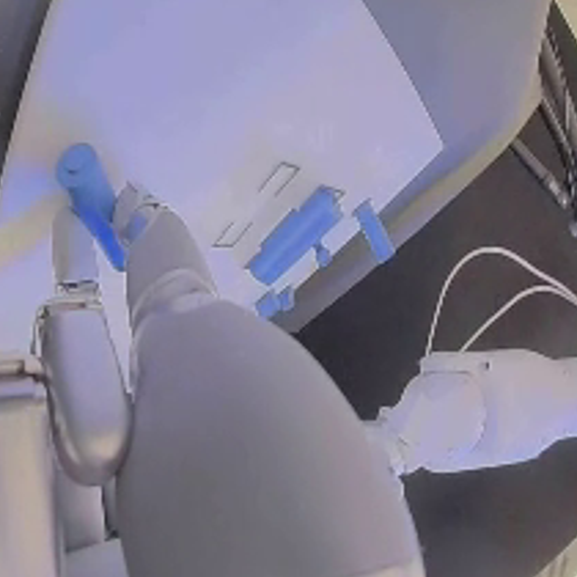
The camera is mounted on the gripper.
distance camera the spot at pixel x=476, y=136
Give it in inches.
Its depth is about 18 in.
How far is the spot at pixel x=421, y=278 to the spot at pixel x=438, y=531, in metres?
0.67 m
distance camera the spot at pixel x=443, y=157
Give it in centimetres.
Around 42 cm.
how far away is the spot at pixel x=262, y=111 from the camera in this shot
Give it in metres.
Maybe 0.15 m.
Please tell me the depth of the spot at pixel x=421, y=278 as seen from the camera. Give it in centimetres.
Looks like 79 cm.
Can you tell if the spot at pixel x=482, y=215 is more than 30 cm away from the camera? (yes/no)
yes
